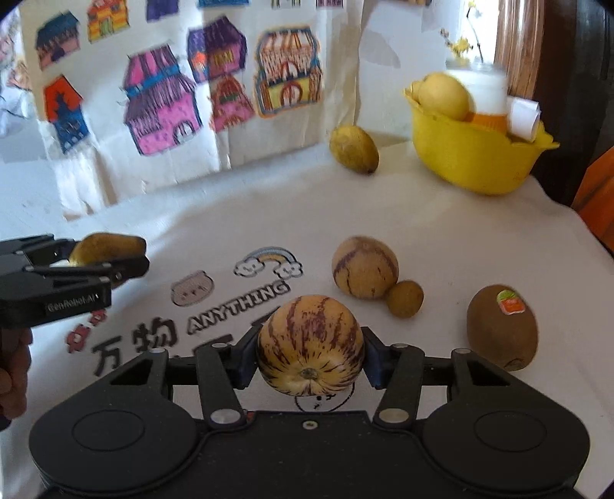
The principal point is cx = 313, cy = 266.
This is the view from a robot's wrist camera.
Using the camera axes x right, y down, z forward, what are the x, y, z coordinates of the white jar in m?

0.196, -0.194, 0.237

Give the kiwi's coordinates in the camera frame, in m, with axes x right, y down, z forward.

0.123, 0.043, 0.150

